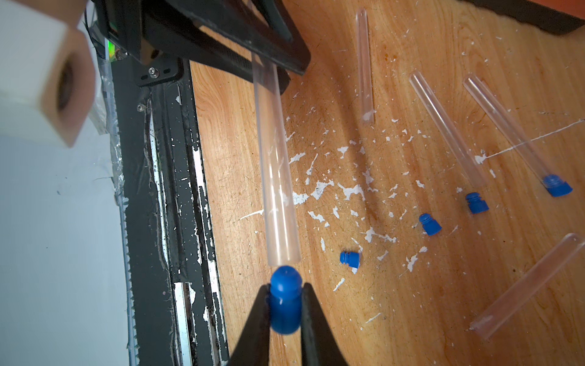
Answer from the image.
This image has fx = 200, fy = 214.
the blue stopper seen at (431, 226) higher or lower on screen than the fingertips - Higher.
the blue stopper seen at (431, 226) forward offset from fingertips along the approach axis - 12.5 cm.
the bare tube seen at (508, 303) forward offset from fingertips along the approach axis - 8.6 cm.
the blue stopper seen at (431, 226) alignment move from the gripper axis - Right 16.5 cm, then down 6.3 cm.
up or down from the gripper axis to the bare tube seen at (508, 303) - Down.
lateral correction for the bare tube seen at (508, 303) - Right.
